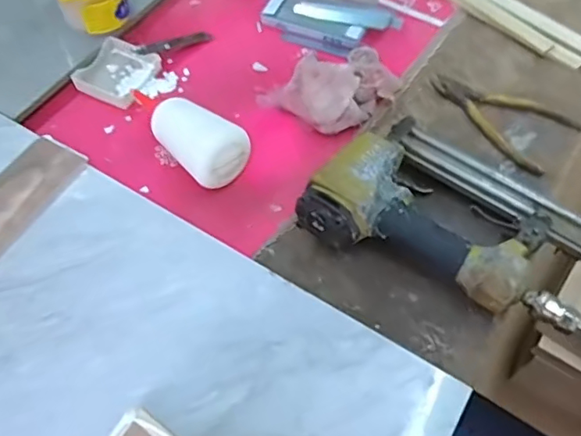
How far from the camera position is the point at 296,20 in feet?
2.203

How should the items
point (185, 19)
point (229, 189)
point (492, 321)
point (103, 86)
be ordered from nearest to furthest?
point (492, 321) < point (229, 189) < point (103, 86) < point (185, 19)

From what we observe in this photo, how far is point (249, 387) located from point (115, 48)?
431 millimetres

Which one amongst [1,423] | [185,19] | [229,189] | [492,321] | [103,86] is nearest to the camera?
[1,423]

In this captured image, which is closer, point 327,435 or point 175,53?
point 327,435

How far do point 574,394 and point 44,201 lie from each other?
2.111 ft

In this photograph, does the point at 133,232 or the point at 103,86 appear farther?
the point at 103,86

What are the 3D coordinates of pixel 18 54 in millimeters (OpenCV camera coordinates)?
(-307, -184, 625)

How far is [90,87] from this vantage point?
2.010 ft

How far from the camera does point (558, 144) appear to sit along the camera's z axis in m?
0.575

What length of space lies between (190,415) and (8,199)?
0.882ft

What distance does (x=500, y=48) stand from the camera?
65.4cm

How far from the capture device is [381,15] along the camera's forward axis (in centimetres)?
65.8

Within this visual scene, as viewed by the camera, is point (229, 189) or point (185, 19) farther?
point (185, 19)

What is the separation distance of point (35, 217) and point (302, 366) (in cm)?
28.0

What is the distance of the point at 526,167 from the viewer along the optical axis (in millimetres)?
551

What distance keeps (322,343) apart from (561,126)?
35.3cm

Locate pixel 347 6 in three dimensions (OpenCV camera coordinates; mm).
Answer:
(68, -254, 668)

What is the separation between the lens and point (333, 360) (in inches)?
17.57

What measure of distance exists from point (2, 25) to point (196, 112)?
287 millimetres

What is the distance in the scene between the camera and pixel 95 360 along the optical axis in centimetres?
43.9

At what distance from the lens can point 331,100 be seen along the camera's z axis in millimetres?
567

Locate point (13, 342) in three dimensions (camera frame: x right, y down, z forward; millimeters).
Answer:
(-223, 100, 446)
